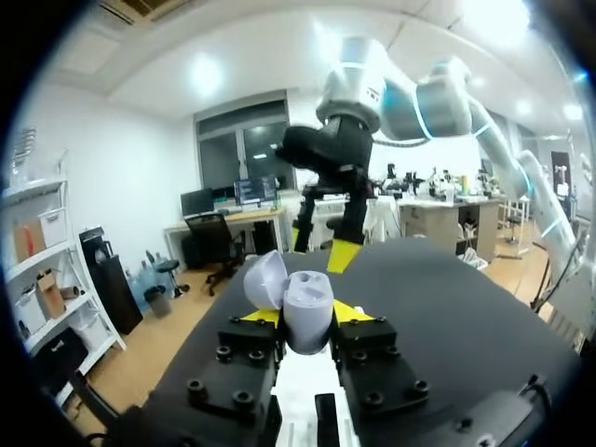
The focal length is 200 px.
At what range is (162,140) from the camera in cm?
210.3

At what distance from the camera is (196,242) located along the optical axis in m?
1.787

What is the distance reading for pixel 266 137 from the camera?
2777mm

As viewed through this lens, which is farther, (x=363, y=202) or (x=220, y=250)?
(x=220, y=250)

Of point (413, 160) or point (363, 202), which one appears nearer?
point (363, 202)

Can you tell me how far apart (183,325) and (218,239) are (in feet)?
2.949

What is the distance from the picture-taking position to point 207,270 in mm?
2526

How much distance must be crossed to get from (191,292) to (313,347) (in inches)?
92.91

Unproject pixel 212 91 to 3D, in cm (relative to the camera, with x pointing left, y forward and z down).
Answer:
(128.4, 196.8, -186.0)

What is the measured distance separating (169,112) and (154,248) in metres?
2.017

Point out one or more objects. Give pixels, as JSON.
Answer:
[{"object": "lilac earbud case", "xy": [307, 300]}]

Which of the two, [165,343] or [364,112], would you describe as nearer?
[364,112]

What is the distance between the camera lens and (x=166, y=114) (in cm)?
203.2

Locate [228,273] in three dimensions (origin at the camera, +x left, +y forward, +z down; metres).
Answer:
(0.961, 2.233, 0.558)

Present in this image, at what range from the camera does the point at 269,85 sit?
2192mm

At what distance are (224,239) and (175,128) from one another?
2269 mm

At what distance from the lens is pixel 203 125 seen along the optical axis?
2721mm

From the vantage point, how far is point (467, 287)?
0.309 meters
